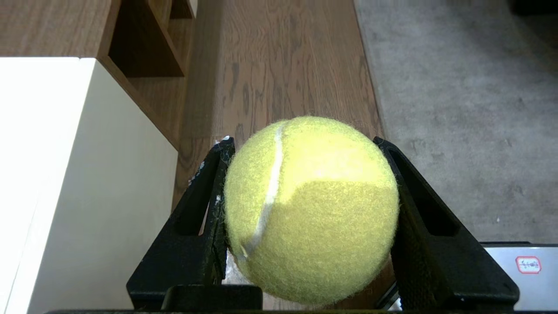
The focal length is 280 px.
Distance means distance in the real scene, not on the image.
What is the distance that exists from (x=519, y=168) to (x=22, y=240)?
0.944m

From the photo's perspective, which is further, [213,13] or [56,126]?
[213,13]

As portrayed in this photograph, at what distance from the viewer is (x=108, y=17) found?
0.347 meters

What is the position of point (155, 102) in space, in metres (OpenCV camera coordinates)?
(-0.262, -0.129, 0.625)

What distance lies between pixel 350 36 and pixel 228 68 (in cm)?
37.2

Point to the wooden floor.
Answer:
(279, 65)

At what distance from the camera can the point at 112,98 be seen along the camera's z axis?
1.174ft

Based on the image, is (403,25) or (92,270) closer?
(92,270)

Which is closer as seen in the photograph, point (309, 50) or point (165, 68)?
point (165, 68)

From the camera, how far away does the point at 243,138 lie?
2.407ft

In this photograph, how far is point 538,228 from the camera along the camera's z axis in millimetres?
651

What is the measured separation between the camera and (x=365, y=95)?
30.49 inches

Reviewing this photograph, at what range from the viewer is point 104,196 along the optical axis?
1.138 feet

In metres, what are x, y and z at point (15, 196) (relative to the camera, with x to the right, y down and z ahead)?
(-0.247, 0.032, 0.274)

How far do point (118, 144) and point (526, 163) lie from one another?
35.18 inches

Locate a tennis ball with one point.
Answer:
[311,209]

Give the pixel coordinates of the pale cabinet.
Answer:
(86,174)

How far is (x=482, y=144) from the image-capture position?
0.721m

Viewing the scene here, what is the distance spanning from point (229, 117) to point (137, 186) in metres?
0.372

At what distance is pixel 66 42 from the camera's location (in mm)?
332
